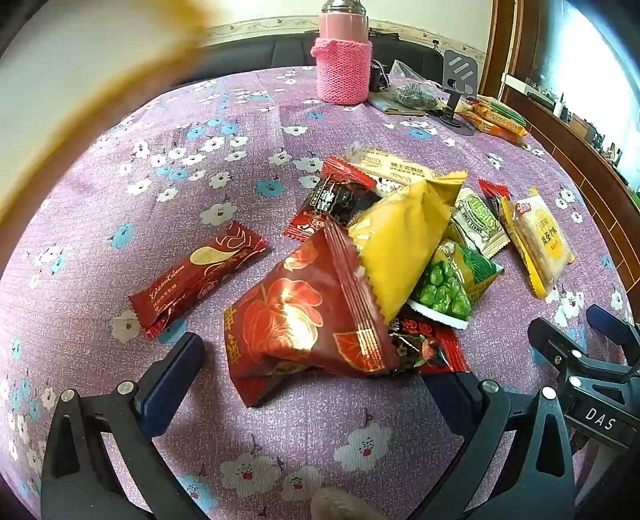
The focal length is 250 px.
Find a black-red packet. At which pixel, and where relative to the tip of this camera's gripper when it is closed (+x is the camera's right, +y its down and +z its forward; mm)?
(340, 196), offset (20, -75, 16)

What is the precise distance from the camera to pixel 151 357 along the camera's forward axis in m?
0.104

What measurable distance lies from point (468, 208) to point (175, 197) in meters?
0.223

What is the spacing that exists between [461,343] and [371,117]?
0.883 feet

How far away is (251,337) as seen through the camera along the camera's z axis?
7.4 centimetres

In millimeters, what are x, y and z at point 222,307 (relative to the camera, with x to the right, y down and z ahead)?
(-45, 23, 123)

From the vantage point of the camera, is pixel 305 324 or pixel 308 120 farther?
pixel 308 120

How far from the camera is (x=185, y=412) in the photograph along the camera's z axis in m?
0.090

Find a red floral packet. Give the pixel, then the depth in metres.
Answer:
(304,320), 0.069 metres

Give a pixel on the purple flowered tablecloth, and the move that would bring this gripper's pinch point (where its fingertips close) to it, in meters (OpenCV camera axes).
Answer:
[280,132], offset (-0.027, -0.165, 0.092)

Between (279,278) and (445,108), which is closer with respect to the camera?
(279,278)

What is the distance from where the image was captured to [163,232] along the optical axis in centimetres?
15.6

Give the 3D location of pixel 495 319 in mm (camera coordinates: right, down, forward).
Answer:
(113, 34, 114)

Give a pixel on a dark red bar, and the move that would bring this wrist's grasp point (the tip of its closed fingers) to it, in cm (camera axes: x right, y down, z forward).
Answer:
[200,272], offset (-5.8, -2.9, -0.6)

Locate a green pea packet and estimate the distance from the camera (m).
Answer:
[448,284], 0.089 m

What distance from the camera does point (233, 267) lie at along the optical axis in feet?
0.431

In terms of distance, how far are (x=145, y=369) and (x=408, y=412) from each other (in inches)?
5.18

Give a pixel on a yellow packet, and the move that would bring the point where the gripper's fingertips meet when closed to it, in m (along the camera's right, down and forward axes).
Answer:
(404, 236), offset (0.034, -0.044, -0.049)

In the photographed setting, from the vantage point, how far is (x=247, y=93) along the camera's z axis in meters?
0.352

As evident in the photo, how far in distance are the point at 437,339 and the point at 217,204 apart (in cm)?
16.1

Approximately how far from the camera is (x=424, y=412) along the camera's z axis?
0.089 m

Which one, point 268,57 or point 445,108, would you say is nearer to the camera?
point 445,108

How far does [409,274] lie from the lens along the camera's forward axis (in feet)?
0.270
